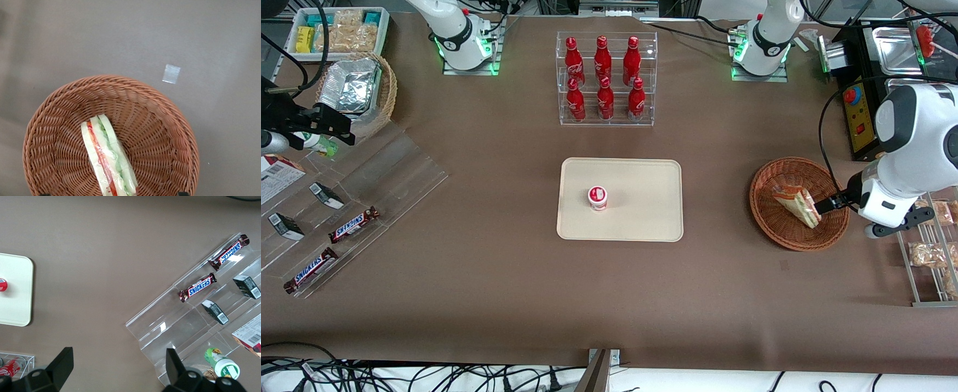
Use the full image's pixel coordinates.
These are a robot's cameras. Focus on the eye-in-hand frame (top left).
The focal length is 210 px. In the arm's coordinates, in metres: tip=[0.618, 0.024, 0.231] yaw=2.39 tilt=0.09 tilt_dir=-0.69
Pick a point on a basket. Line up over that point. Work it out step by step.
Basket: at (56, 148)
Where the gripper would land: (132, 126)
Gap right in the image ≈ -0.142 m
Gap up in the image ≈ -0.043 m
Image right, in the arm's axes = (cos(yaw), sin(yaw)) = (cos(2.39), sin(2.39)) = (-0.731, 0.683)
Image up, in the arm's axes = (-sin(yaw), cos(yaw)) = (-0.683, -0.731)
Move = gap right * image right + gap up * image up = -0.142 * (-0.731, 0.683) + (-0.043) * (-0.683, -0.731) = (0.133, -0.066) m
Target = tip + move = (0.618, 0.024) + (0.133, -0.066) = (0.751, -0.042) m
Distance to move = sqrt(0.133^2 + (-0.066)^2) = 0.148 m
Lined up before the move (within 0.02 m)? 0.148 >= 0.02, so no
